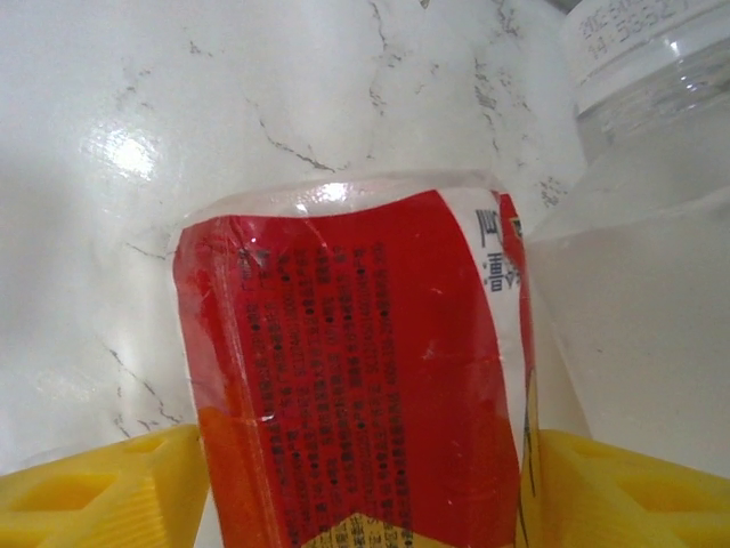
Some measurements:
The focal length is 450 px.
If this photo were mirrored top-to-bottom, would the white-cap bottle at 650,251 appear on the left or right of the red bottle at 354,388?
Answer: Right
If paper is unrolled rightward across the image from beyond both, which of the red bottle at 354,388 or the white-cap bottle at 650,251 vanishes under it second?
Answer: The white-cap bottle
